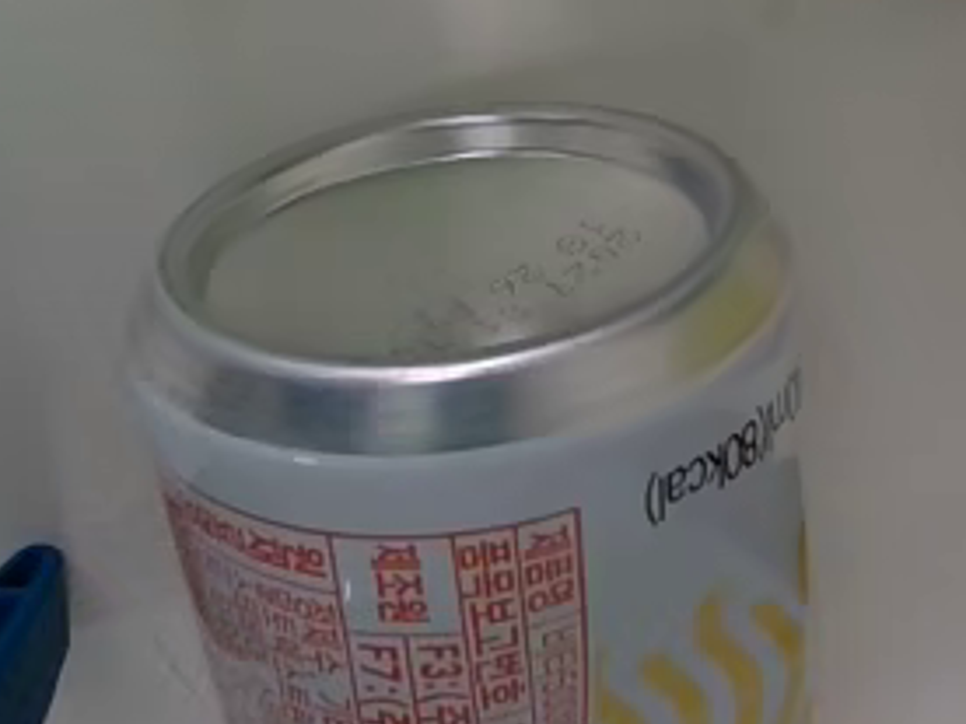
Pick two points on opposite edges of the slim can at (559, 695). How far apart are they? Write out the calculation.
Actual span ≈ 4.7 cm
Edges: (223, 710), (807, 685)
Span in pixels = √((807 − 223)² + (710 − 685)²) = 585 px
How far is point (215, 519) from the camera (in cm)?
9.4
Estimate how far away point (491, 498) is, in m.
0.087
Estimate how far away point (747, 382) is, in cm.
9.5
